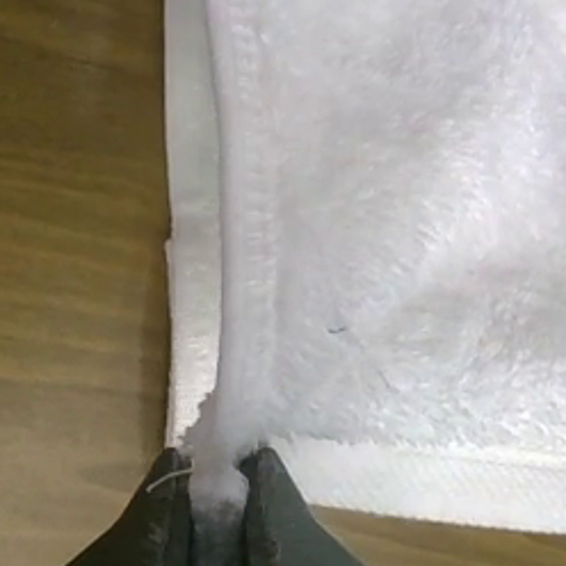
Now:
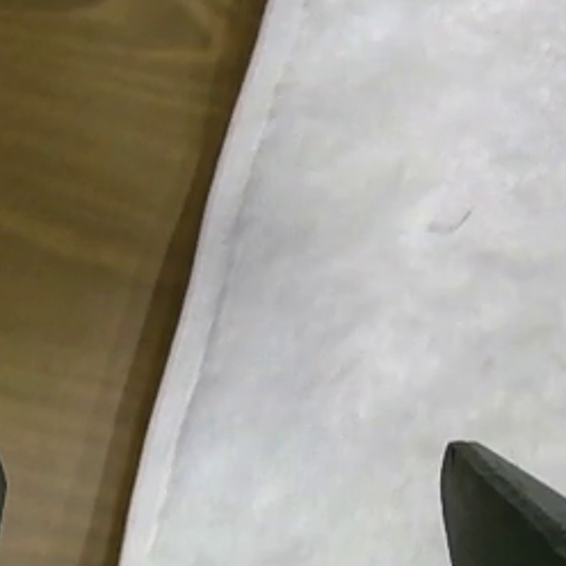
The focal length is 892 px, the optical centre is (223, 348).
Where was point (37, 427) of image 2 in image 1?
[42, 242]
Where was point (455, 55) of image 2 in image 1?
out of view
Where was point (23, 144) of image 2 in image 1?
out of view
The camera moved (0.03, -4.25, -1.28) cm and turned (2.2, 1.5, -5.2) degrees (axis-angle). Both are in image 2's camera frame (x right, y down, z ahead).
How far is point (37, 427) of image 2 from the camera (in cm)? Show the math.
In image 1: (42, 242)
Lens distortion: small
Without the rotation = (42, 242) rotated by (-2.2, -1.5, 5.2) degrees = (27, 259)
Parallax in y = 259 - 427 = -168 px
Pixels from centre = 259 - 348 = -89 px
Depth = (focal length * move down - pixels from centre * move ahead) / parallax = (892 * (-4.25) - (-89) * (-1.28)) / (-168) = (-3791 - 113.92) / (-168) = -3904.92 / (-168) = 23.2 cm
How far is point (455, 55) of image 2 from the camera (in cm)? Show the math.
In image 1: out of view, so can't triangulate
Depth by eye: about 23.3 cm
